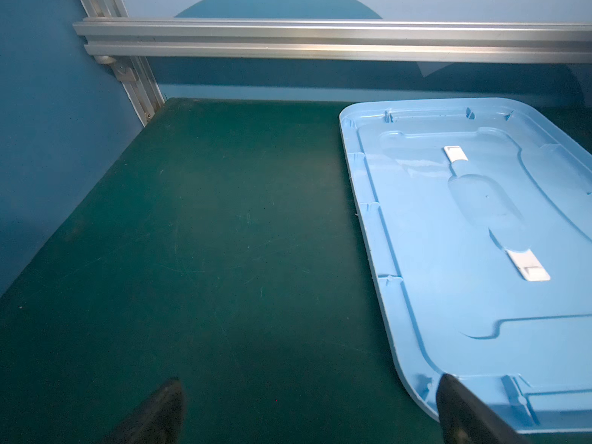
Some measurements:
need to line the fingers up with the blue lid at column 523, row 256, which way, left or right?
right
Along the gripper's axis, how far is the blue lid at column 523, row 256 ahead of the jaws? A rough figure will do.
11 cm
